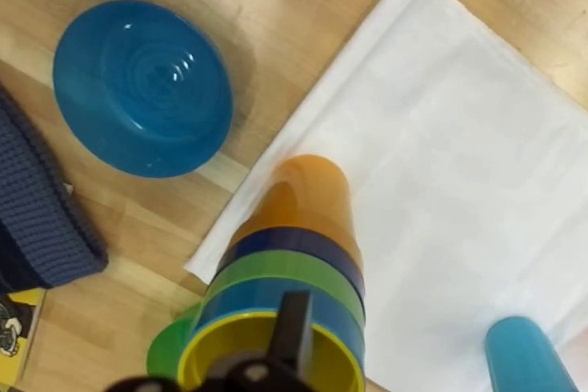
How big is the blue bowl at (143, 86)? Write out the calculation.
True size ≈ 11.9 cm
Edges: (85, 146), (200, 31)
Apparent size = √((200 − 85)² + (146 − 31)²) = 163 px
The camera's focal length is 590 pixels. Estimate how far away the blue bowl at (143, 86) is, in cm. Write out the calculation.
Distance = focal length × true size / apparent size = 590 × 11.9 / 163 = 43.1 cm
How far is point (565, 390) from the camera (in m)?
0.439
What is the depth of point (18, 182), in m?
0.442
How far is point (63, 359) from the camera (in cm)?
57.2
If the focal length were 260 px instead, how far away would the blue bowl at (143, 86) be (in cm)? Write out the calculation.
Distance = focal length × true size / apparent size = 260 × 11.9 / 163 = 19.0 cm
